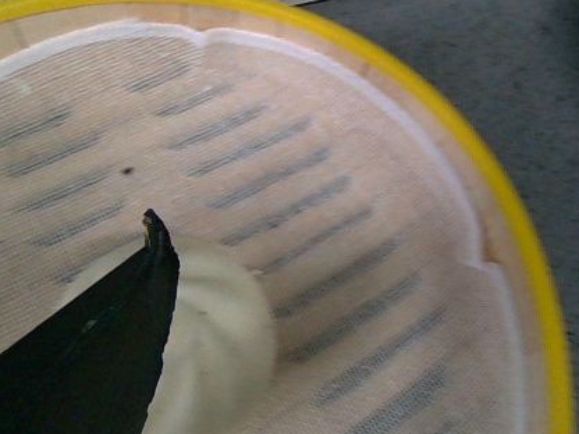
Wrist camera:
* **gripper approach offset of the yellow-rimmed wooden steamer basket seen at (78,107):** 3.6 inches
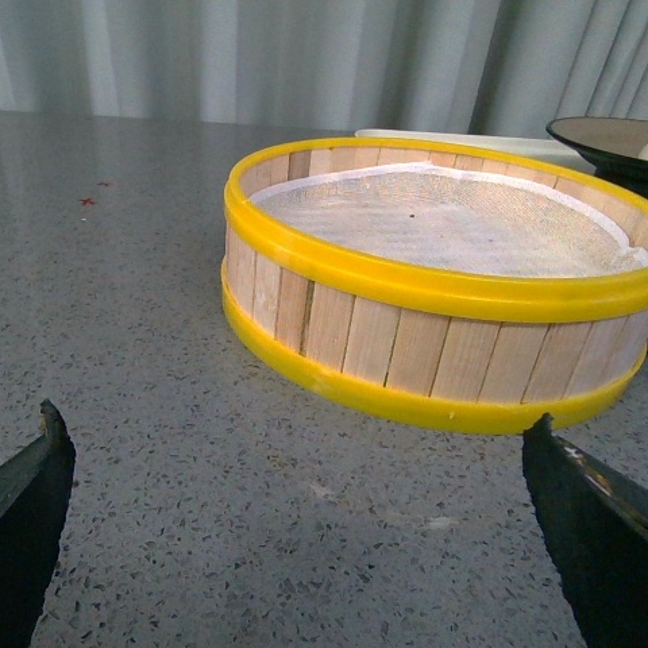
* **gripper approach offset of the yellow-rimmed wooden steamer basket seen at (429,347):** 3.6 inches
